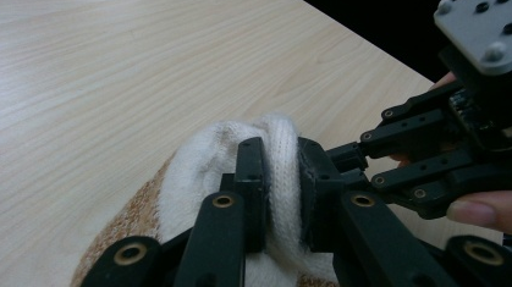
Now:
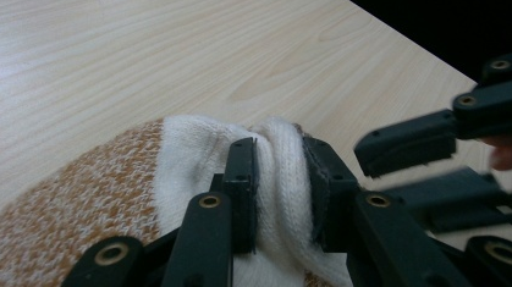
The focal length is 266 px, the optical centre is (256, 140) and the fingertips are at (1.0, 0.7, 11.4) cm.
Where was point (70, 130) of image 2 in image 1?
[120, 143]
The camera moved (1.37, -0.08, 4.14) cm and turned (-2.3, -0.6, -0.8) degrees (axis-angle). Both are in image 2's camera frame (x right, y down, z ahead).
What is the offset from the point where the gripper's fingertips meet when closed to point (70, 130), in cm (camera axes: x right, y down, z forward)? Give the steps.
In image 1: (120, 143)
Lens distortion: small
Corrected for the turn = (120, 143) rotated by (2.3, 0.6, 0.8) degrees = (123, 130)
Shift in x = 123 − 70 = 53 px
Pixels from centre = 123 − 256 = -133 px
Depth = (focal length × move right − pixels from centre × move ahead) / shift = (266 × 1.37 − (-133) × 4.14) / 53 = (364.42 − (-550.62)) / 53 = 915.04 / 53 = 17.3 cm
Right of the camera ≈ -12.3 cm
Down from the camera ≈ -0.7 cm
Offset = (right, down, depth) − fingertips = (-12.3, -0.7, 17.3) − (1.0, 0.7, 11.4) = (-13.3, -1.4, 5.9) cm
Between the fingers? no
